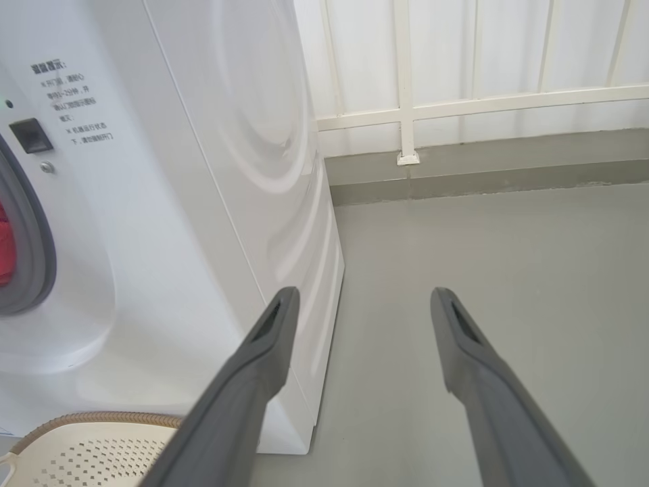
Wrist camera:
distance from camera to the surface at 450,169 (cm): 105.3
distant one of the surface at 590,63, the surface at 184,353: surface at 590,63
distance camera to the surface at 378,116 (cm): 111.9
the surface at 36,153 range from camera (cm): 25.4
the surface at 618,174 camera distance (cm): 91.1
the surface at 590,63 → the surface at 184,353 length (cm): 131.6
